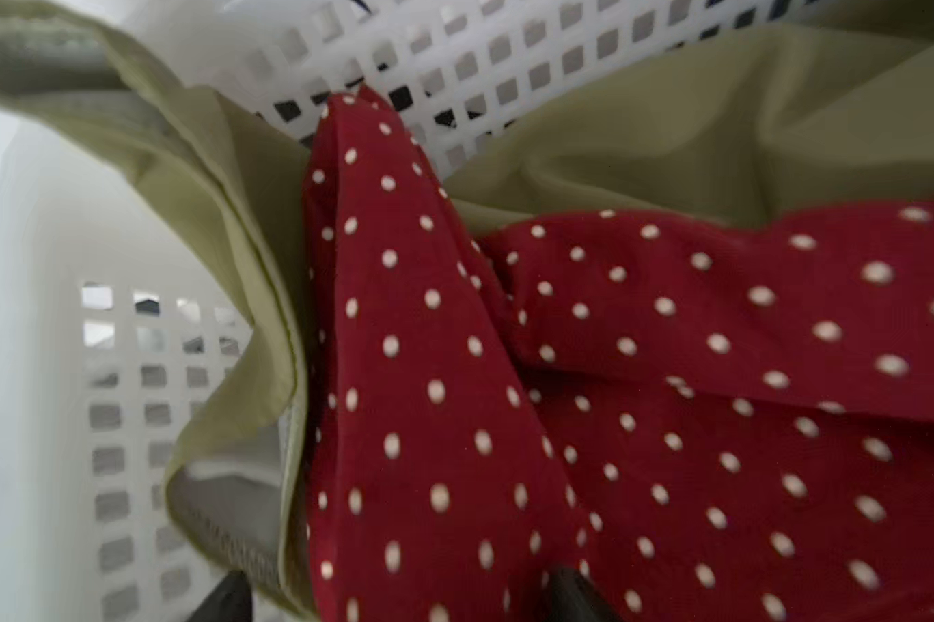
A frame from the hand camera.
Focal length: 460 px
1. How far must the end effector travel sideways and vertically to aim directly at the white perforated basket seen at (511, 6)? Answer in inches. No need to be exact.
1 in to the right, 4 in up
2. In the direction the fingers point, how far is the white perforated basket seen at (511, 6) ahead of the jaws? Answer in inches. No need to be exact.
4 in
